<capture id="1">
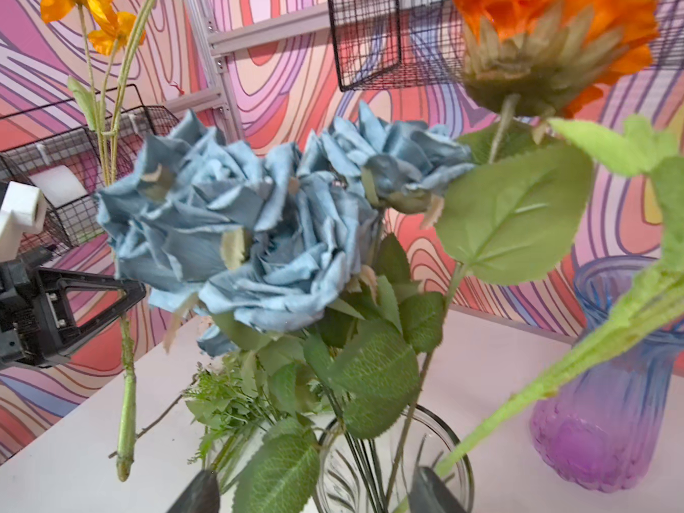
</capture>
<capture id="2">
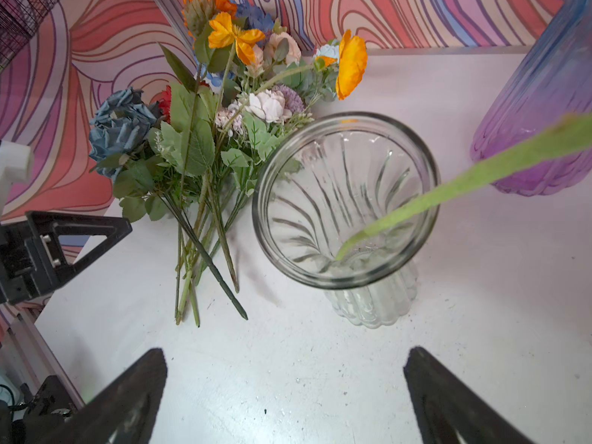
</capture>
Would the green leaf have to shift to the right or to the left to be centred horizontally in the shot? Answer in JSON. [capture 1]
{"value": "left"}
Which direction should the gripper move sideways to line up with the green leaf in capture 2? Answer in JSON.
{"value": "left"}
